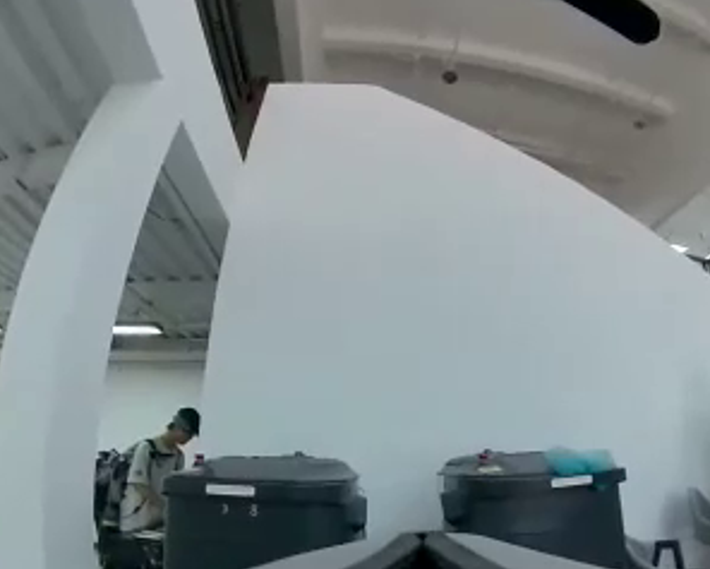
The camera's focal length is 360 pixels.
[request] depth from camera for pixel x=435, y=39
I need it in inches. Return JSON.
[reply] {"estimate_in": 190.9}
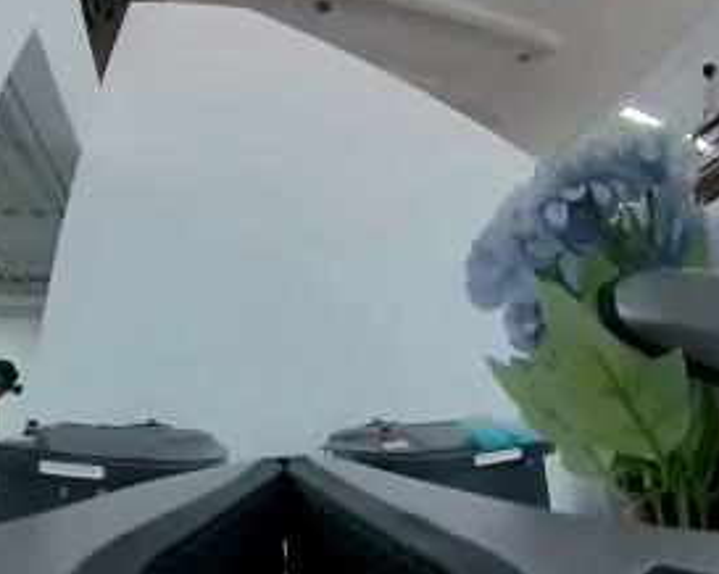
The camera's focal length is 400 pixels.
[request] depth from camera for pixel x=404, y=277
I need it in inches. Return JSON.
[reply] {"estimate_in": 77.9}
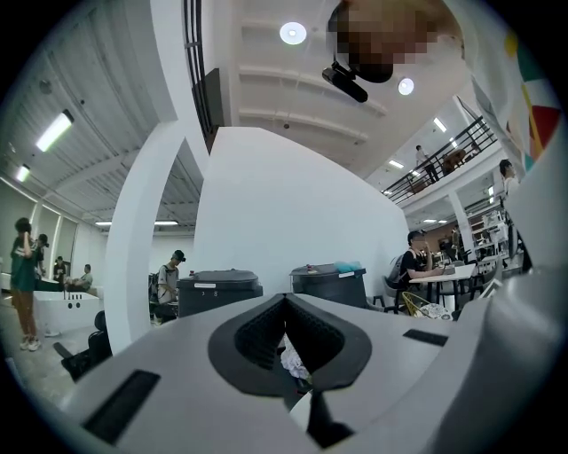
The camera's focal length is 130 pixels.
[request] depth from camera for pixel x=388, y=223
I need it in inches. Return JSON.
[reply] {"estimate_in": 91.2}
